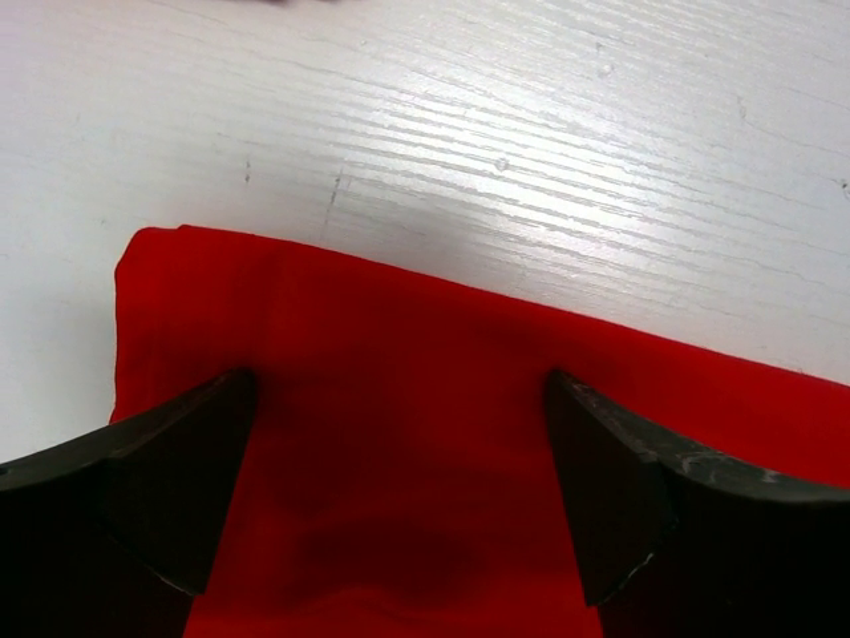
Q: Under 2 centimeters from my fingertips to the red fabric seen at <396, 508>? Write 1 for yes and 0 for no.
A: 0
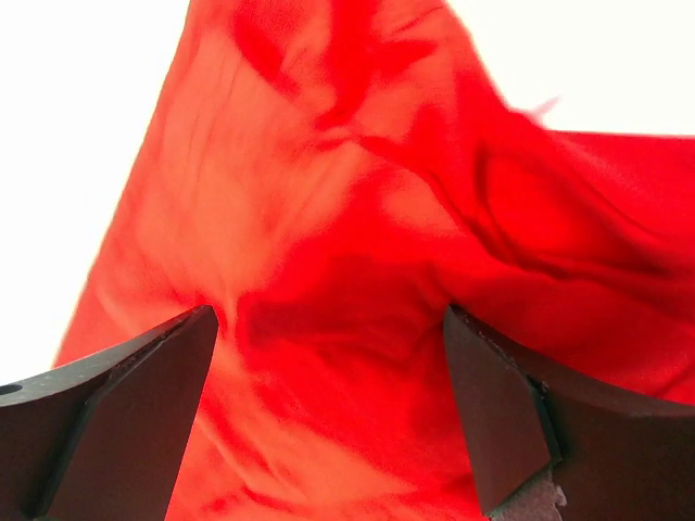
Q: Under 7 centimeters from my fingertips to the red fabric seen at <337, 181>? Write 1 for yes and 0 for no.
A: 1
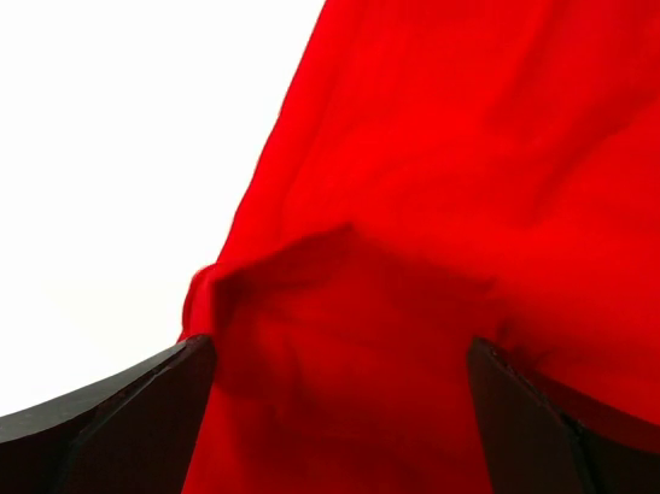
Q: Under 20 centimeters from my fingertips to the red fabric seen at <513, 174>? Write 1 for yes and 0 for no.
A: 1
